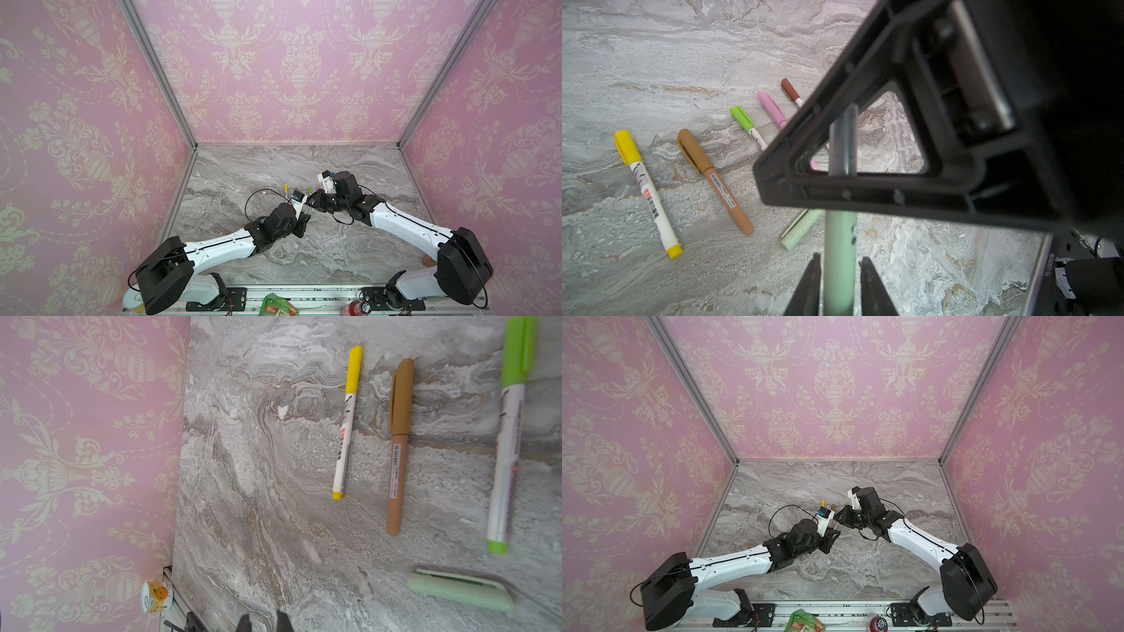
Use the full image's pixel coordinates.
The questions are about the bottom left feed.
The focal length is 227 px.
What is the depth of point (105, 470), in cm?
56.7
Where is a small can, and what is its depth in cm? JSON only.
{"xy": [156, 596], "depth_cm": 59.8}
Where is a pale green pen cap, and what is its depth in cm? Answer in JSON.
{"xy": [460, 592], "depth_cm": 15.8}
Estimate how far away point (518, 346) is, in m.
0.140
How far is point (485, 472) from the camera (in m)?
0.158
